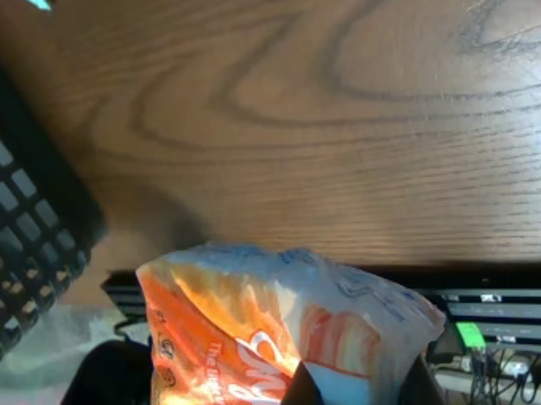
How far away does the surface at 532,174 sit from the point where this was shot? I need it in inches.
Close to 11.2 in.

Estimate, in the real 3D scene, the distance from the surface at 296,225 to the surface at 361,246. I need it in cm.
Roughly 6.0 cm in a straight line.

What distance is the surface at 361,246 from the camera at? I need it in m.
0.403 m, roughly.

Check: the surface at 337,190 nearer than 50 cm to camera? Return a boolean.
True

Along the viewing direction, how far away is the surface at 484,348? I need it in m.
Depth: 0.368 m.

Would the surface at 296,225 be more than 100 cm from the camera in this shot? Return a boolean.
False

